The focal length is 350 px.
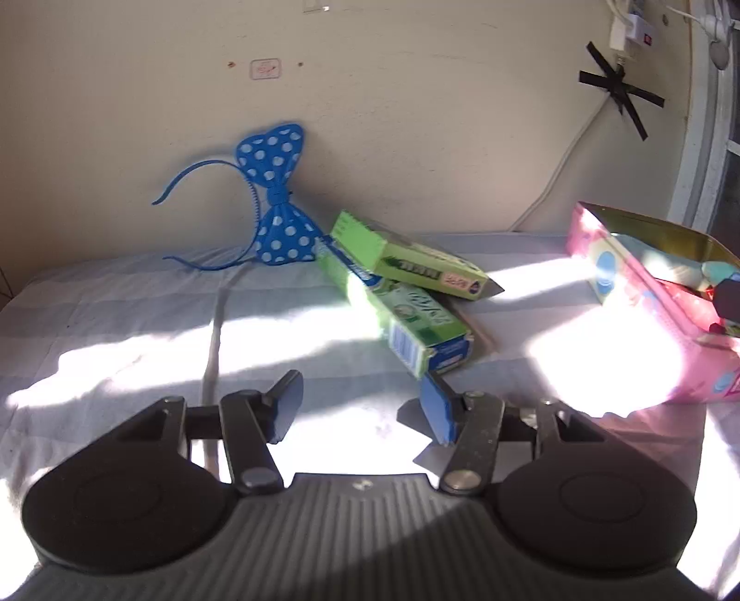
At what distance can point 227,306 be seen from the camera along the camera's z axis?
0.304 meters

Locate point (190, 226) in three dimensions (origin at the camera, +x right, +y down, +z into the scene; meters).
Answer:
(-0.218, -0.092, 0.401)

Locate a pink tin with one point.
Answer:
[657,324]

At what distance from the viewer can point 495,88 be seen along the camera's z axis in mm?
352

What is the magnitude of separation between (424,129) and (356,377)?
1.003 ft

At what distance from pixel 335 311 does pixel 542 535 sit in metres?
0.262

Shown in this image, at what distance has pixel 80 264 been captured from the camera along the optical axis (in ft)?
1.258

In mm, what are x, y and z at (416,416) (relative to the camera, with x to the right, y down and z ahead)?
(35, 74, 204)

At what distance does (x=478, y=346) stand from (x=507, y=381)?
0.041m

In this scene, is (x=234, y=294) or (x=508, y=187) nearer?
(x=234, y=294)

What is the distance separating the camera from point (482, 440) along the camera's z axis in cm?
7.4

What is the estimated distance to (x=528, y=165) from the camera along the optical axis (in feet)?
1.367

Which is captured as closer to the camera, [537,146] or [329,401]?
[329,401]

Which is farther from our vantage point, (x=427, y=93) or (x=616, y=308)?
(x=427, y=93)

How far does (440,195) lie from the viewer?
429 millimetres

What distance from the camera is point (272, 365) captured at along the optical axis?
9.51 inches

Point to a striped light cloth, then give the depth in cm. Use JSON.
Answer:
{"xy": [139, 315], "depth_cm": 28.9}

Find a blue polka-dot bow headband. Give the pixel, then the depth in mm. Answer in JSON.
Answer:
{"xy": [278, 204], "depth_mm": 363}

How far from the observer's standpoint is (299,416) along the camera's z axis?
0.669ft

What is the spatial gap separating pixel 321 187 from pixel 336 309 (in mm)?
178
